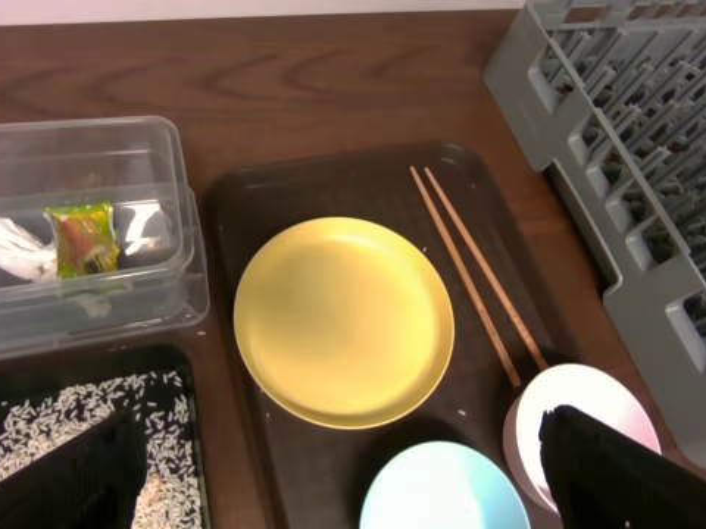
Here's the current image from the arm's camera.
(1) I need the distance between the fingertips and the pink bowl @ column 572, row 384. In cm, please.
Solution: 35.3 cm
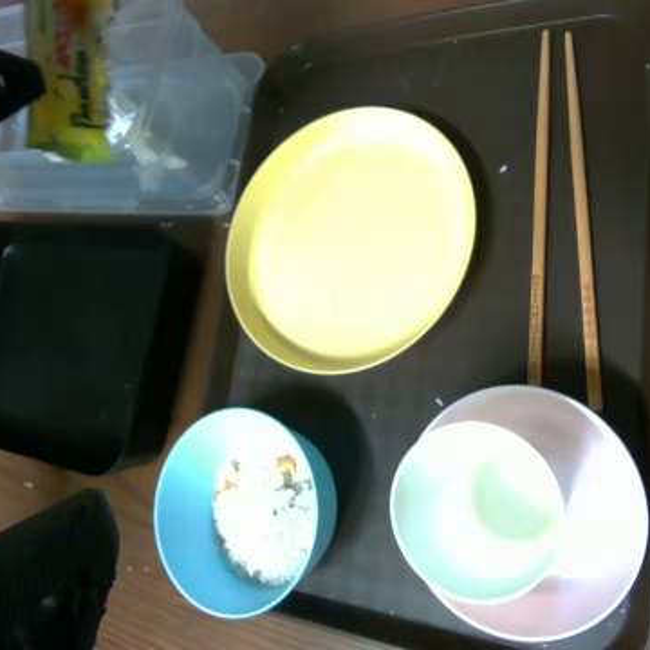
(2) I need the distance between the fingertips and the plate @ column 352, row 228. In cm, please.
Solution: 32.9 cm
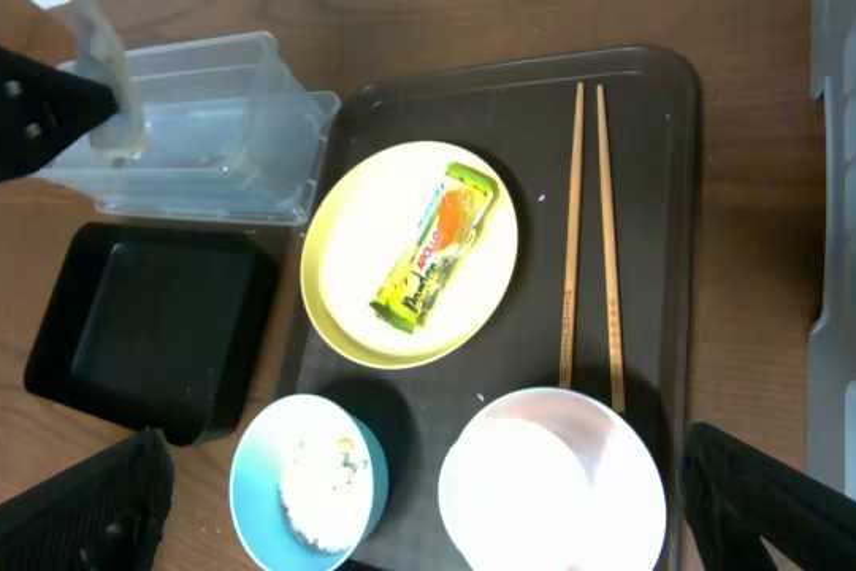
(3) I need the distance between the fingertips and the light-blue bowl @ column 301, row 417. In cm, please.
Solution: 31.3 cm
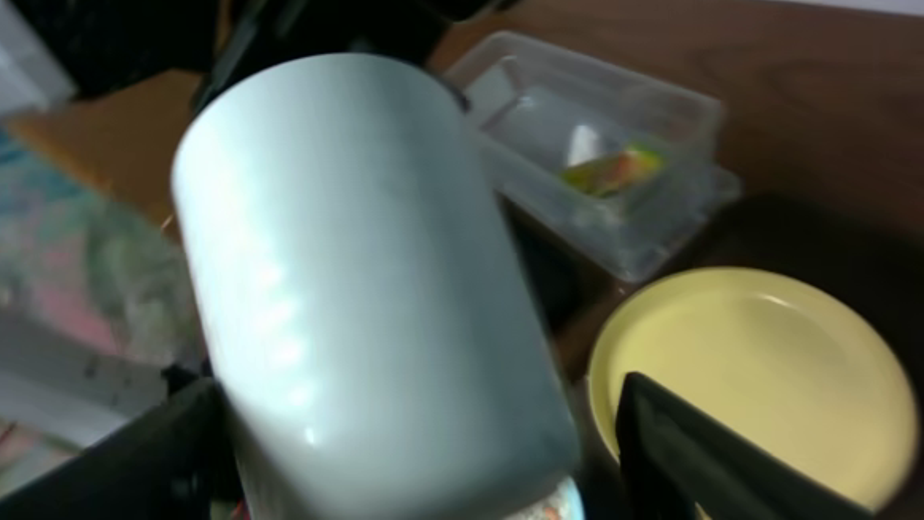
(4) I need the distance between the fingertips and the plate @ column 749, row 342. In cm, please.
Solution: 37.7 cm
